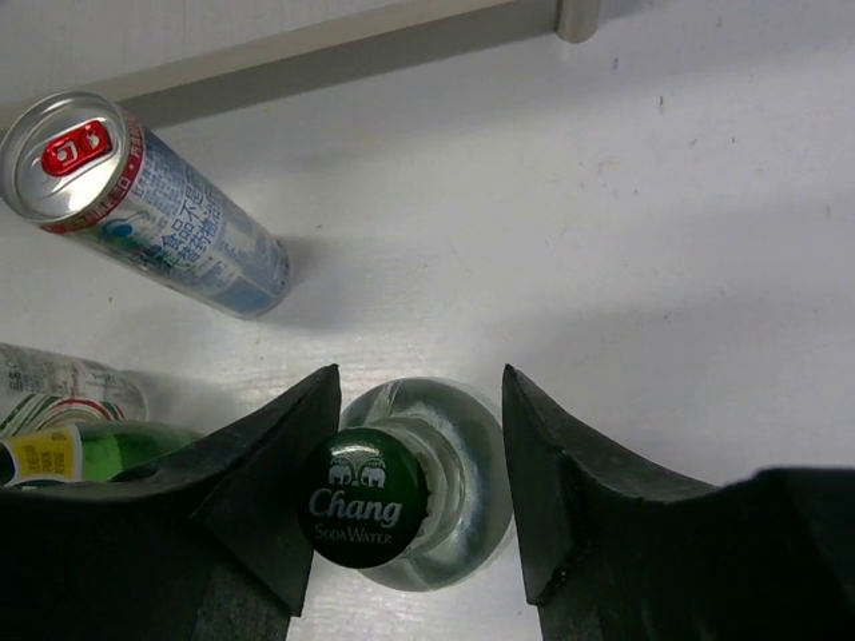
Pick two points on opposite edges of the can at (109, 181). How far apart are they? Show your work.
True size ≈ 13.6 cm
Opposite edges: (8, 131), (289, 271)
Size in pixels = √((289 - 8)² + (271 - 131)²) = 314 px
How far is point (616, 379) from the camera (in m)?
0.26
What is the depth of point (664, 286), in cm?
26.7
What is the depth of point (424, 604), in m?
0.25
